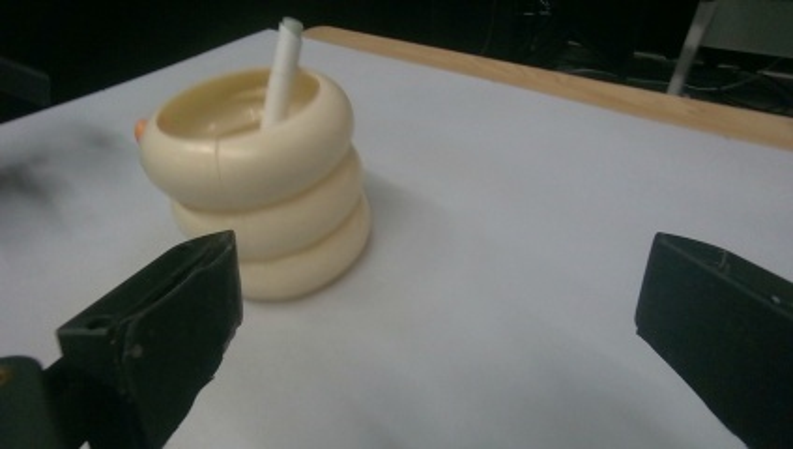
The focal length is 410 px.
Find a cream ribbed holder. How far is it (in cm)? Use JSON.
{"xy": [266, 182], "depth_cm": 17.1}
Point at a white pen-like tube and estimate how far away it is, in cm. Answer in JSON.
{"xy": [290, 58], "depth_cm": 21.7}
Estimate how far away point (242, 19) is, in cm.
68.3
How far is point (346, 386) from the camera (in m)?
0.19
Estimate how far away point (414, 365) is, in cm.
19.1
